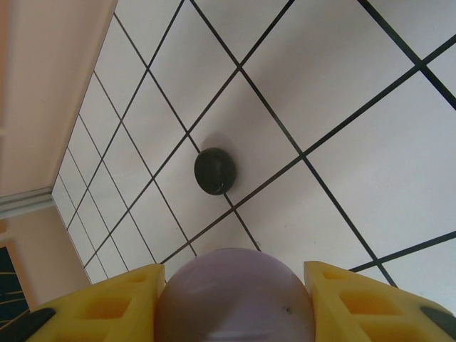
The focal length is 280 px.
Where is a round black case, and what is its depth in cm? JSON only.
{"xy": [215, 172], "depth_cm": 27.9}
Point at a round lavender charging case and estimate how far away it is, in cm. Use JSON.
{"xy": [235, 303], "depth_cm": 7.8}
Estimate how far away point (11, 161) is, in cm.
56.6
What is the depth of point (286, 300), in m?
0.08
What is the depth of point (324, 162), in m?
0.23
